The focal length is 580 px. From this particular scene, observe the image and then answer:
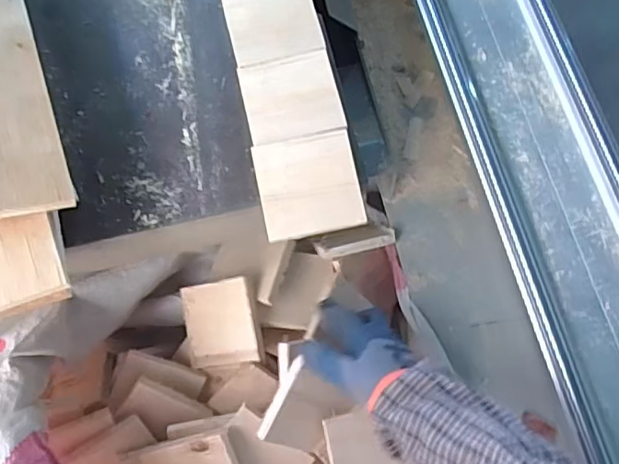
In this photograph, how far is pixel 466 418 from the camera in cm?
42.1

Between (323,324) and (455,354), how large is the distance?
15.6 cm

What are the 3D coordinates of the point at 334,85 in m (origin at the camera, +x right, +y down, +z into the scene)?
(0.024, -0.141, 0.552)

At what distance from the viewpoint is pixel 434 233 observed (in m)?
0.676

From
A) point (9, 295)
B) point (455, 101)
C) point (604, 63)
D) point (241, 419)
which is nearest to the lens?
point (9, 295)

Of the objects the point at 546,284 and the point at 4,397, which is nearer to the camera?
the point at 4,397

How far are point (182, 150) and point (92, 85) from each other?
0.129 meters

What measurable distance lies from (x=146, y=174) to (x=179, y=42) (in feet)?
0.500

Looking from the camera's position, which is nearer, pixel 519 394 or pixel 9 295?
pixel 9 295

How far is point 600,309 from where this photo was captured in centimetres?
56.8

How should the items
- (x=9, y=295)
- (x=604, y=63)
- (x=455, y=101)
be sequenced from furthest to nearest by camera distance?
(x=604, y=63), (x=455, y=101), (x=9, y=295)

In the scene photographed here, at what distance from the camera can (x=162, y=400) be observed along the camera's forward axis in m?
0.599

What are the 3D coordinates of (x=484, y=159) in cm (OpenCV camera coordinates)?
(18.9, -7.8, 61.8)

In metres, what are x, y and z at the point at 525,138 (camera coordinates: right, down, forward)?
(0.239, -0.104, 0.637)

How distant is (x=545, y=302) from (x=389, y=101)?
32.4 centimetres

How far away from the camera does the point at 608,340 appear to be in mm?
558

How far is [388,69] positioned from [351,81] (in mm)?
114

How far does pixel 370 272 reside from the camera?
68.2 cm

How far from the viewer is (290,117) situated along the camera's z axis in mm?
547

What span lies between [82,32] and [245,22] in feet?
0.590

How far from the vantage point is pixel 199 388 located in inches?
24.95

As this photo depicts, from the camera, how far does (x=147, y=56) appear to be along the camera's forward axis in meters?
0.596

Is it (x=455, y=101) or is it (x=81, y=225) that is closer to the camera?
(x=81, y=225)
